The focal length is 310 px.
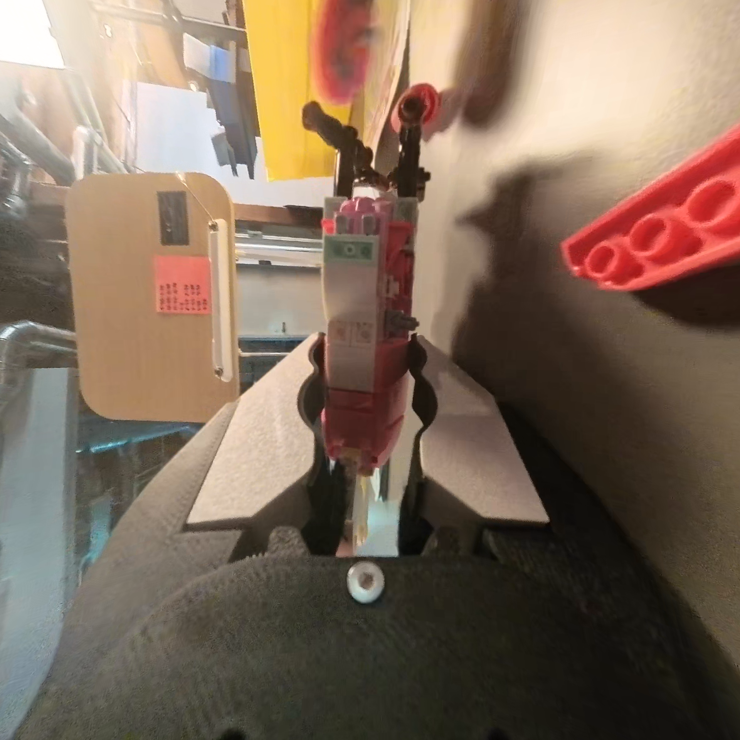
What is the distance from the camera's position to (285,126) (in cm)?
35.5

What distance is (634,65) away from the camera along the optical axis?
60 millimetres

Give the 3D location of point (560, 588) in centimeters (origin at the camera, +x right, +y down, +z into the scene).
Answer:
(3.2, 3.7, 5.3)

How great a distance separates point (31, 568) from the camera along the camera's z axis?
2.209 m

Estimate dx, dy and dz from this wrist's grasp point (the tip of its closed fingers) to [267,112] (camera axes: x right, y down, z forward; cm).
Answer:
(-11.1, -26.3, 18.3)

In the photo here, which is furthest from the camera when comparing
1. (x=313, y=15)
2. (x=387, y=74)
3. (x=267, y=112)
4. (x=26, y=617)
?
(x=26, y=617)

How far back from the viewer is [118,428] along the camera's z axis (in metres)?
3.685

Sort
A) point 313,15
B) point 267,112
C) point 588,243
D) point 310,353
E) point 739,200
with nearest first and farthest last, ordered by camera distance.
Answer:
point 739,200 < point 588,243 < point 310,353 < point 313,15 < point 267,112

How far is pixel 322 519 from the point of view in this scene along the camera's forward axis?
0.100m

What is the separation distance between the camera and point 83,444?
307.9 centimetres

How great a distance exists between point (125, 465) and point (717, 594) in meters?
5.048

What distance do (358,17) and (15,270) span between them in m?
3.886

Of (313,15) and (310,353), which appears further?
(313,15)

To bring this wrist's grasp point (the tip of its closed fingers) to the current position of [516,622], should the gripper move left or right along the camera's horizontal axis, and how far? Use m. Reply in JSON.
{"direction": "right", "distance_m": 0.021}

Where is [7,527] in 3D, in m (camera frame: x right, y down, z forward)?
(-2.562, 1.117, 2.197)

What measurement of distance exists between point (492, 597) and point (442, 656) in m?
0.011

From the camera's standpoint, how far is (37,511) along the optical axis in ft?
7.358

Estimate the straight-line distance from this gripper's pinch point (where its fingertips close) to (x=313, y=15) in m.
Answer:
0.302

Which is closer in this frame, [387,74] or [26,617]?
[387,74]

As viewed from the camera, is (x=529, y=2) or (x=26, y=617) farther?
(x=26, y=617)

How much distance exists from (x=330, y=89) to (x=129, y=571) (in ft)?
0.593

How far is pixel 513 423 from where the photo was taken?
87 mm

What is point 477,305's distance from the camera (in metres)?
0.113

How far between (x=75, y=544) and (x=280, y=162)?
12.811 ft

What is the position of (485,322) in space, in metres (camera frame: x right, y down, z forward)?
(0.040, -0.017, 0.108)

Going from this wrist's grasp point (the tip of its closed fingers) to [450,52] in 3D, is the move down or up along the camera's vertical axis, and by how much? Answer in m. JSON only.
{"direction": "up", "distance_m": 0.117}
